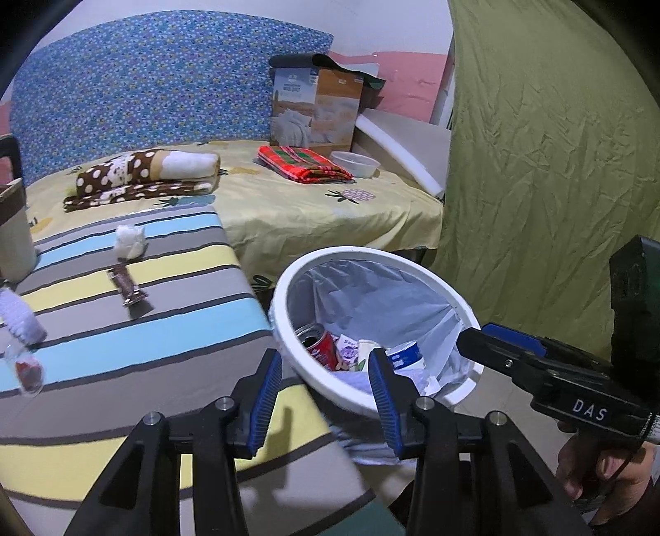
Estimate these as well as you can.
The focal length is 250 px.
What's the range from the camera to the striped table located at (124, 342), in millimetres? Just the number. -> 163
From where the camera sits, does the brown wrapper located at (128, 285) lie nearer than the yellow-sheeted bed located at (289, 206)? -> Yes
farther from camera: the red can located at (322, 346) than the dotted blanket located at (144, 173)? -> No
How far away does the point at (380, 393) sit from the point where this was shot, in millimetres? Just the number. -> 93
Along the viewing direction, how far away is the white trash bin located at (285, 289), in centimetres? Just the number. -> 25
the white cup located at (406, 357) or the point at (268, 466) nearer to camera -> point at (268, 466)
